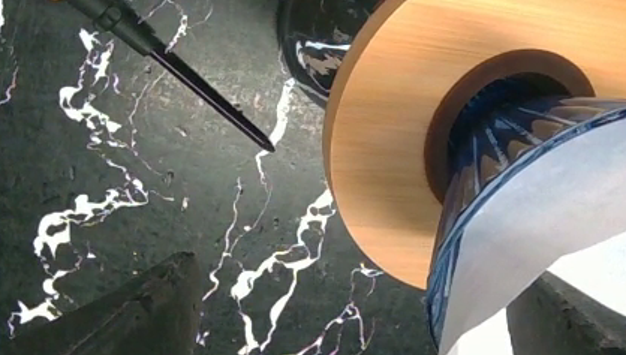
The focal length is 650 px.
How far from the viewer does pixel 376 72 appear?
18.4 cm

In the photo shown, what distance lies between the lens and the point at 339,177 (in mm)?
197

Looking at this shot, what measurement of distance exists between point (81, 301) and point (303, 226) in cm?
12.8

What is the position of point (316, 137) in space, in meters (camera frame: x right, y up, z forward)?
(0.003, 0.021, 0.348)

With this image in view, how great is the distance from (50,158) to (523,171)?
256 millimetres

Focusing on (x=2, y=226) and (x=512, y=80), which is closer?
(x=512, y=80)

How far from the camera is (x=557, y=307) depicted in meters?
0.11

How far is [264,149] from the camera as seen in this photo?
1.120 ft

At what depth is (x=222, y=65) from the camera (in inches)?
12.62

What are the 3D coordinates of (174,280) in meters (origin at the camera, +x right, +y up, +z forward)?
(-0.028, -0.021, 0.132)

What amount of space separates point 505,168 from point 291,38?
203 mm

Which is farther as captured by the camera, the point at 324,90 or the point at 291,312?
the point at 291,312

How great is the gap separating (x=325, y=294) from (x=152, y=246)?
0.11m

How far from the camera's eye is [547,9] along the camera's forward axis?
186mm

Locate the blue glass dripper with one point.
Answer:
(481, 180)

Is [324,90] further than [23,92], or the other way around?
[324,90]

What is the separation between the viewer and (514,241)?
120mm

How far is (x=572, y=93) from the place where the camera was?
19.8 cm
